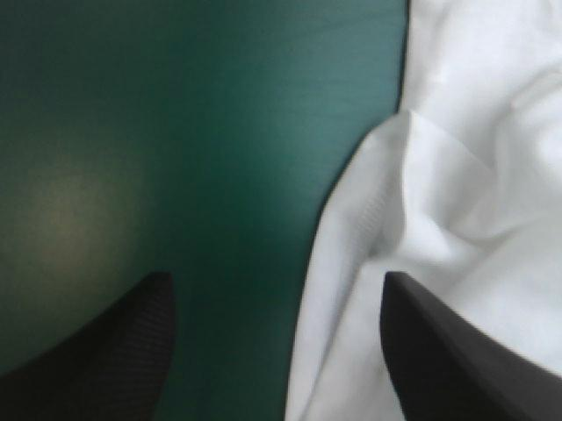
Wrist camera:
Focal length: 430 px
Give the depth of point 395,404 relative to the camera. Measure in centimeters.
15.9 centimeters.
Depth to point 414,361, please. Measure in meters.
0.096 meters.
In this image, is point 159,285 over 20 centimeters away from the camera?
No.
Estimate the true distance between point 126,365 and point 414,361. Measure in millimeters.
61 millimeters.
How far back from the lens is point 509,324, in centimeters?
14.4 centimeters.
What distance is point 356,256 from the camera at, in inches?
6.7 inches.
